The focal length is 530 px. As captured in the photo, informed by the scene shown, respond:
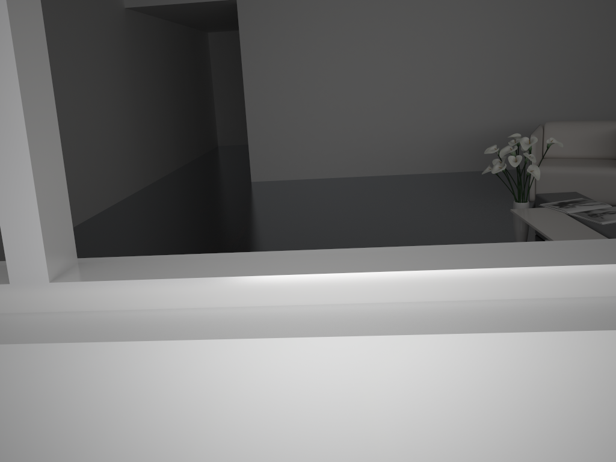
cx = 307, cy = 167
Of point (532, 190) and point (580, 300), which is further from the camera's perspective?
point (532, 190)

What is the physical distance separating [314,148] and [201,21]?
3.36m

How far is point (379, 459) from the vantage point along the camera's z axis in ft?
4.54

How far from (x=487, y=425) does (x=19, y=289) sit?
1.14 meters

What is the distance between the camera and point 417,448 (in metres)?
1.37

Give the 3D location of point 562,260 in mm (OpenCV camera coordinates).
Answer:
(463, 170, 963)

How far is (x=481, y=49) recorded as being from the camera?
6327 mm

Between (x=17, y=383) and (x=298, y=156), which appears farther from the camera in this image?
(x=298, y=156)

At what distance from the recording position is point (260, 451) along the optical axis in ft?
4.61

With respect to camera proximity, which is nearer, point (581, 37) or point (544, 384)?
point (544, 384)

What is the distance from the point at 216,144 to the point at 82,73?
532cm

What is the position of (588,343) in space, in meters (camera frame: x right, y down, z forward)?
(0.68, 0.43, 1.29)

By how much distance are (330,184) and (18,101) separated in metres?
5.46

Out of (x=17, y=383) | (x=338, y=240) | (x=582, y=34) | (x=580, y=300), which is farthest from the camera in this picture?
(x=582, y=34)

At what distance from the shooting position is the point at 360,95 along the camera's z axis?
653 cm

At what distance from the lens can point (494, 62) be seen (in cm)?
635

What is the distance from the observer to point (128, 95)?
6.52 metres

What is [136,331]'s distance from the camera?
0.92 metres

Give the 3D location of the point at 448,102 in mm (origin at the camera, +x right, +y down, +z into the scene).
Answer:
(1714, -792, 6464)

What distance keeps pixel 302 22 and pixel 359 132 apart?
1.50m

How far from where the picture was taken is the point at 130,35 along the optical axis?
6687mm

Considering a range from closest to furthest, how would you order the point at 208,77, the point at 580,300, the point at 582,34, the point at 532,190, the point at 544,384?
the point at 580,300 → the point at 544,384 → the point at 532,190 → the point at 582,34 → the point at 208,77

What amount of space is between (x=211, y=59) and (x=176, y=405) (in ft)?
31.8
